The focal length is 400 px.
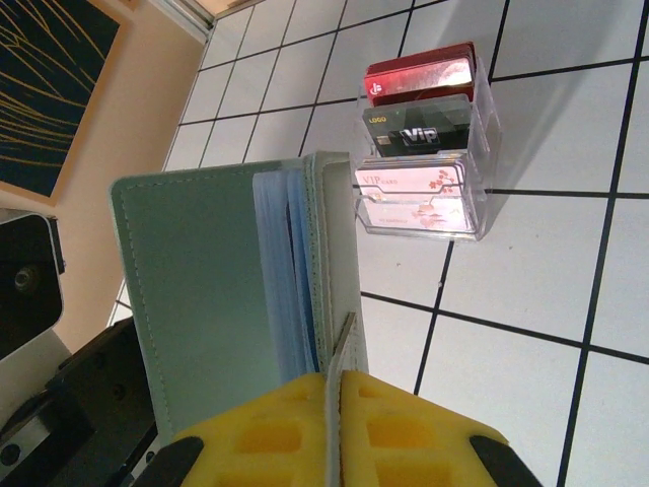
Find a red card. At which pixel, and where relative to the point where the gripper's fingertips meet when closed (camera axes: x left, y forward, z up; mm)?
[421, 75], offset (-69, 197, 160)

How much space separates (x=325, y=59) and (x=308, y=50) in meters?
0.040

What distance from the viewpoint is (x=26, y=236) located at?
13.5 cm

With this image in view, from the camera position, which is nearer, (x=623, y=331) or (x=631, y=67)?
(x=623, y=331)

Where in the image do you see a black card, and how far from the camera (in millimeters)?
(419, 127), 304 millimeters

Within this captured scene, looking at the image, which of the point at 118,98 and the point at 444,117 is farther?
the point at 118,98

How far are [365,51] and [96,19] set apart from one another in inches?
18.62

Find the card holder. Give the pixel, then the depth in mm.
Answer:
(203,294), 113 mm

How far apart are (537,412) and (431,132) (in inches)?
8.09

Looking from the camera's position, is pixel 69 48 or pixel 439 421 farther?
pixel 69 48

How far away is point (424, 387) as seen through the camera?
29.8 centimetres

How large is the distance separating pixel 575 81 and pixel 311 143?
0.254m

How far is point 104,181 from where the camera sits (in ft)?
2.177

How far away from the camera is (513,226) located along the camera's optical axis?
0.292 metres

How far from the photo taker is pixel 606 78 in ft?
0.924

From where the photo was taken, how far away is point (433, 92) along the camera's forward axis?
29.1 cm

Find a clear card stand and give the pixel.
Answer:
[486, 112]

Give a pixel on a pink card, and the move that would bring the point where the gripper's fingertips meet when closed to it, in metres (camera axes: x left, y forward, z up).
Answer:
(411, 194), offset (-0.065, 0.216, 0.076)

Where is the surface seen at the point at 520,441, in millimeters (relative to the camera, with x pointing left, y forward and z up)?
(-125, 252, -123)

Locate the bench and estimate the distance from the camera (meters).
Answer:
[527, 304], 0.272 meters

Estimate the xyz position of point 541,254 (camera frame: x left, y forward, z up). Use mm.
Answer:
(-150, 276, -4)

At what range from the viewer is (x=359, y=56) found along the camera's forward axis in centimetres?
44.3

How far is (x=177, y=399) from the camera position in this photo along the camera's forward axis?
0.125m
